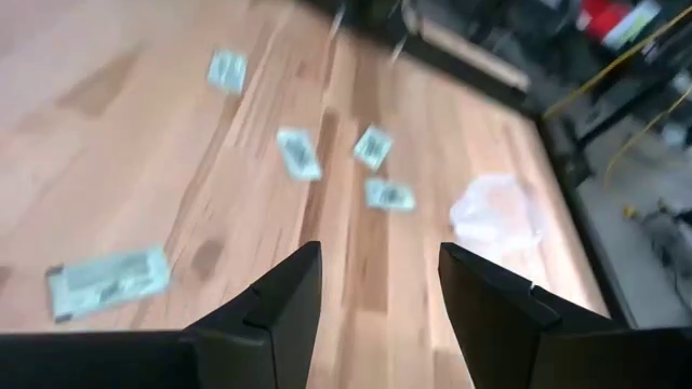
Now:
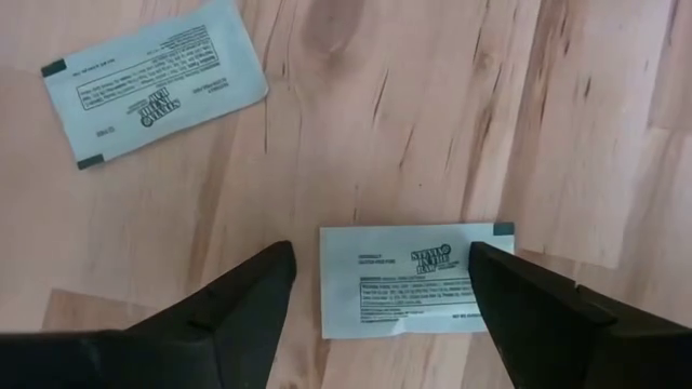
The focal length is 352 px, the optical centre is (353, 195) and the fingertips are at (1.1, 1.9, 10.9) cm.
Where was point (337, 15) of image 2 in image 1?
[209, 256]
